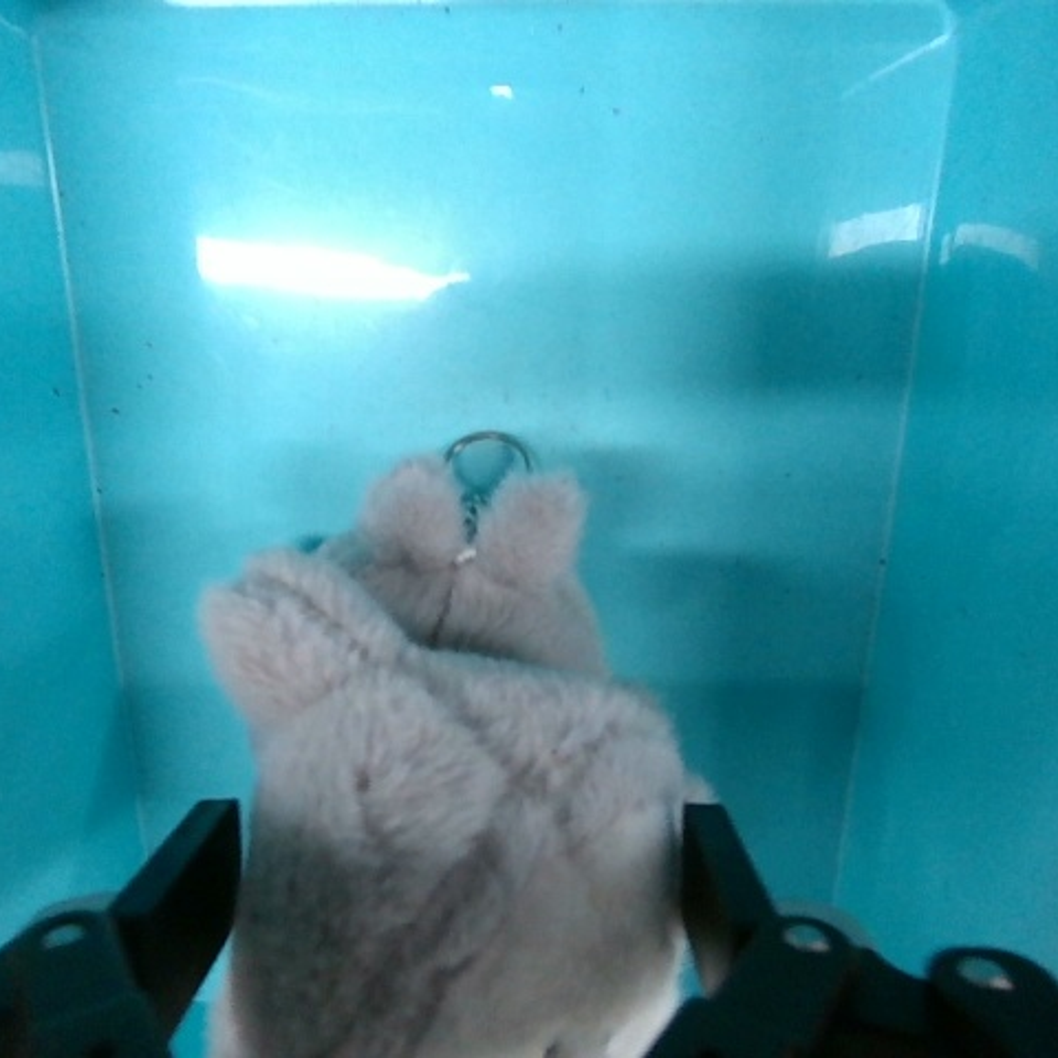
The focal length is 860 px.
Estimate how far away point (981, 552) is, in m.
0.192
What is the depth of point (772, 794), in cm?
25.6
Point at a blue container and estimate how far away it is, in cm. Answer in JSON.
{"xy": [838, 276], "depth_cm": 21.3}
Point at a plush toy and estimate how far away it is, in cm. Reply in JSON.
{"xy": [459, 887], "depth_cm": 13.4}
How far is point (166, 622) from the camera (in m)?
0.246
